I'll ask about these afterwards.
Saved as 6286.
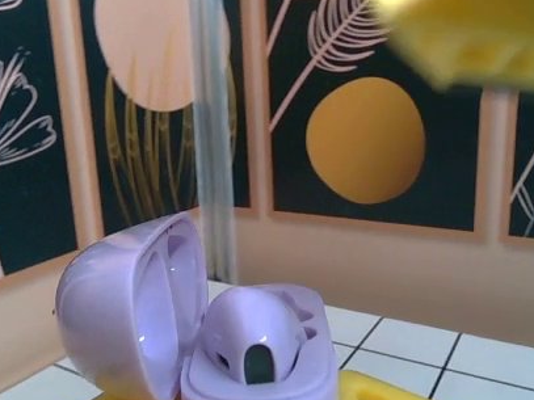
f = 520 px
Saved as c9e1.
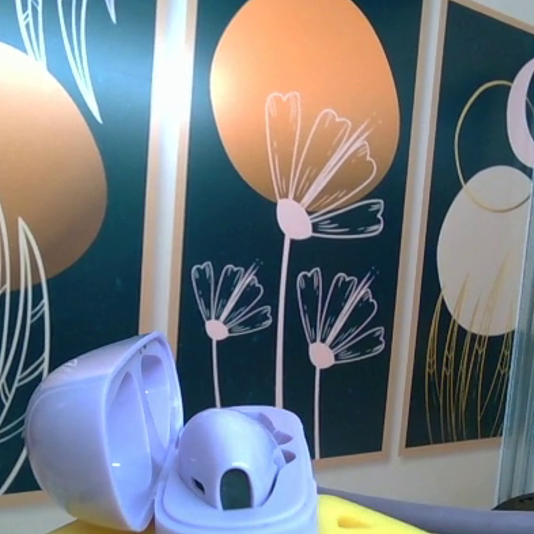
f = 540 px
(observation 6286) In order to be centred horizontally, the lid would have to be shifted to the right.
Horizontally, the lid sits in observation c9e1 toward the left.
